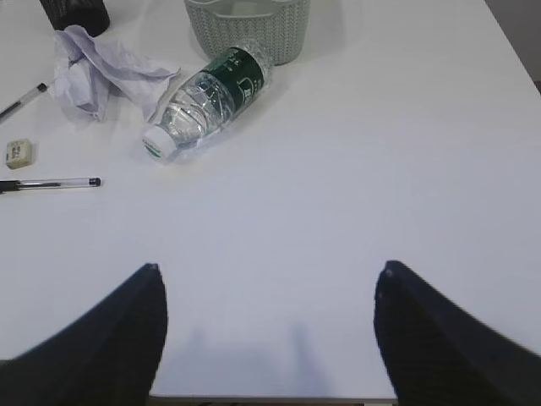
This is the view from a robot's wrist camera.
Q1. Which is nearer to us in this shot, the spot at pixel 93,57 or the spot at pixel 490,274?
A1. the spot at pixel 490,274

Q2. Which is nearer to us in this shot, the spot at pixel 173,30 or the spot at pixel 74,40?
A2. the spot at pixel 74,40

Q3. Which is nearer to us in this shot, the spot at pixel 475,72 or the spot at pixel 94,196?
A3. the spot at pixel 94,196

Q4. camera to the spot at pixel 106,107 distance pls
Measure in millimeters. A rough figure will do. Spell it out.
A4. five hundred five millimetres

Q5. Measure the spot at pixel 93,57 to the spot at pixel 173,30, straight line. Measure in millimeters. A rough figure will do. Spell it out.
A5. one hundred sixty-seven millimetres

